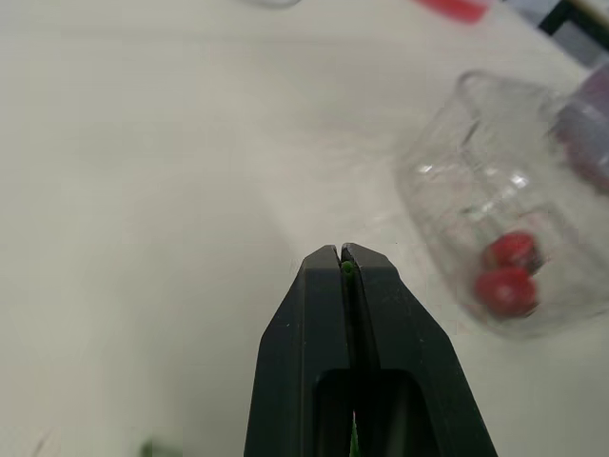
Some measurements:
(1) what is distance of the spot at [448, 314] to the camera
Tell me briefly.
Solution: About 20.1 centimeters from the camera.
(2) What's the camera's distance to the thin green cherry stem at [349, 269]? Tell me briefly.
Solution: Depth: 8.0 centimeters.
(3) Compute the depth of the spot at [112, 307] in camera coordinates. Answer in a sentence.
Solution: I'd say 14.1 centimeters.
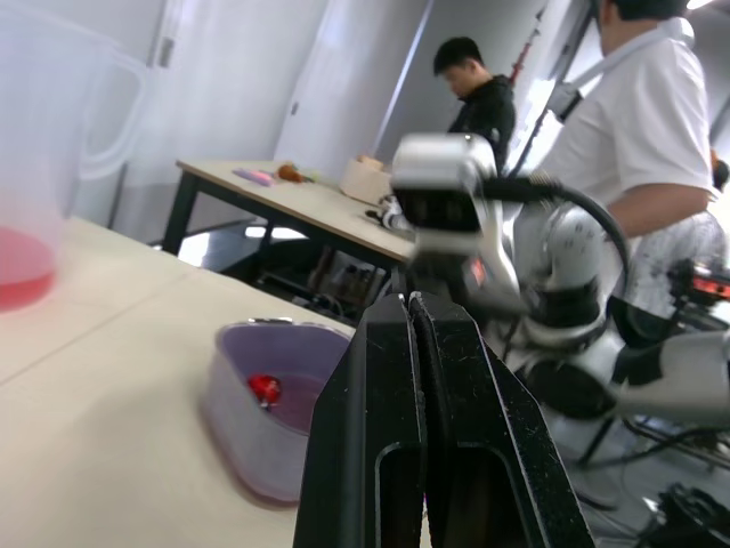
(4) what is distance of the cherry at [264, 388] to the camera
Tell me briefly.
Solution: About 40.1 centimeters from the camera.
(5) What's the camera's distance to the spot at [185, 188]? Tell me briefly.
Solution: Depth: 122.5 centimeters.
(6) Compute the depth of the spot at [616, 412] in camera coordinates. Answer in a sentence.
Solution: I'd say 35.2 centimeters.
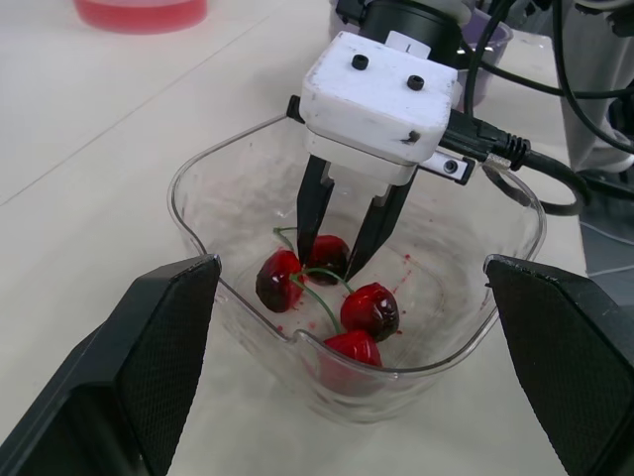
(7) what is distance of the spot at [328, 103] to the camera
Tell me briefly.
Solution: About 11.4 centimeters from the camera.
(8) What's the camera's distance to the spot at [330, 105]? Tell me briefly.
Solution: Depth: 11.4 centimeters.
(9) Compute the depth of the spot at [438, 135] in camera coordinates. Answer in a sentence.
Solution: I'd say 11.2 centimeters.
